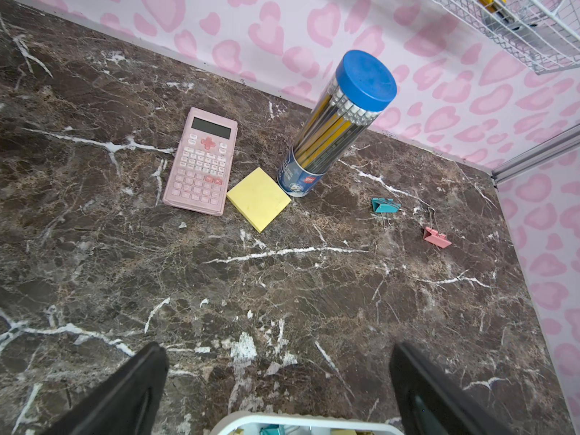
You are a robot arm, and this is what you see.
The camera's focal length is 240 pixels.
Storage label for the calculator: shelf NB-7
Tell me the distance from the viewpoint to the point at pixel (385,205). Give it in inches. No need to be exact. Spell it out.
eighteen inches
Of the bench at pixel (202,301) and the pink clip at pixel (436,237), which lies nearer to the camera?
the bench
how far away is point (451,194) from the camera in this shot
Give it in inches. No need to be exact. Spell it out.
twenty-three inches
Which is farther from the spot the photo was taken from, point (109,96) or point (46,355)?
point (109,96)
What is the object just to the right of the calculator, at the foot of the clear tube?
It is a square pad of yellow sticky notes.
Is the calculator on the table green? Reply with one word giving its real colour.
Pink
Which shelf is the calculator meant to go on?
Shelf NB-7
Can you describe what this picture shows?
A brown marble-patterned surface holds a calculator, a yellow note pad, a clear tube of pencils and two small clips, with heart-patterned walls behind and two dark gripper fingers in front.
